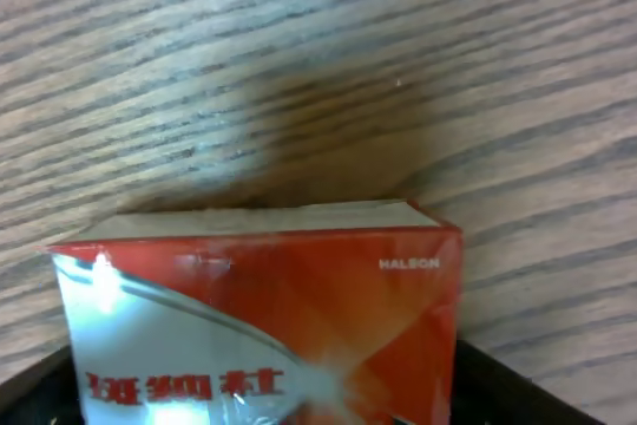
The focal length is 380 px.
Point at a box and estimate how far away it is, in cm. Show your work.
Pixel: (258, 316)
Opposite edges: (66, 312), (454, 312)
Size in pixels = 454 − 66 = 388 px
True size ≈ 6.6 cm
Distance from the camera = focal length × true size / size in pixels = 380 × 6.6 / 388 = 6.5 cm
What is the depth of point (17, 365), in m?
0.109
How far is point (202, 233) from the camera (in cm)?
6.6
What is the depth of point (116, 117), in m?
0.088
